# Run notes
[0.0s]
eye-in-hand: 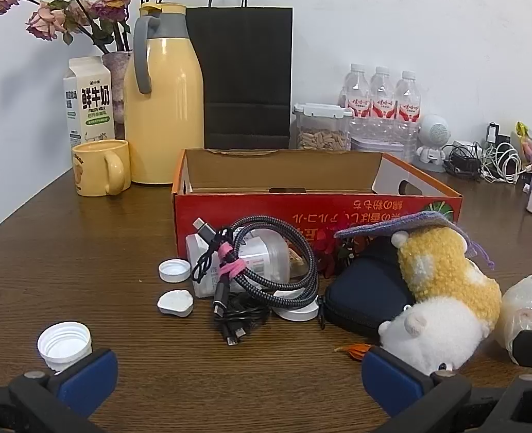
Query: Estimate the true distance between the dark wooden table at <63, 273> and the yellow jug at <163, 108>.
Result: 33.5 centimeters
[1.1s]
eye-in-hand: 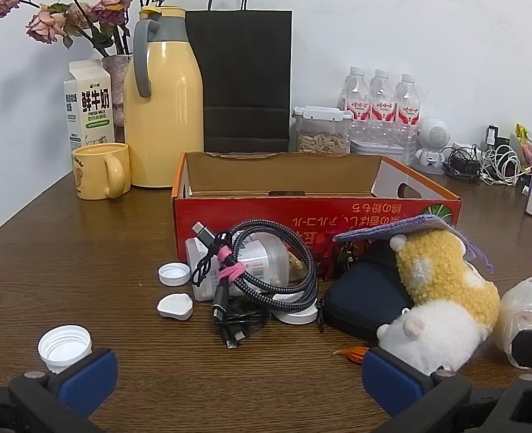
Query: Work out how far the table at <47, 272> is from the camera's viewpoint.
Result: 36.0 centimeters
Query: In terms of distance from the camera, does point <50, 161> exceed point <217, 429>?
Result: yes
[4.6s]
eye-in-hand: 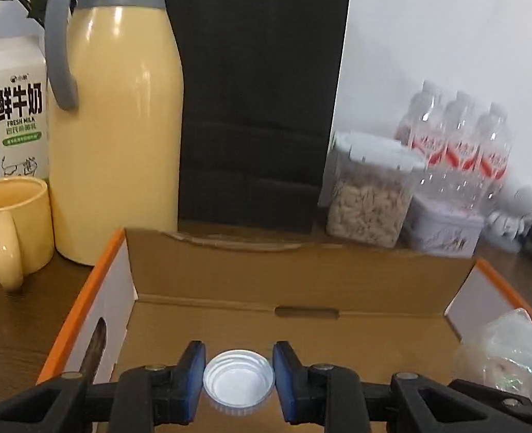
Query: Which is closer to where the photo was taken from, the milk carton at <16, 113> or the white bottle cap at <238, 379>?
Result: the white bottle cap
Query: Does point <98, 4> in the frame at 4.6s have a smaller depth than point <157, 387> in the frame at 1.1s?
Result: no
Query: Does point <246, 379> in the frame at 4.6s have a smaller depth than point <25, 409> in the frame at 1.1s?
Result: no
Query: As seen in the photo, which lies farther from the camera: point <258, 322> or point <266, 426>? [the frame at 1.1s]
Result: point <258, 322>
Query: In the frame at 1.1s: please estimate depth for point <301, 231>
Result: 39.8 centimeters
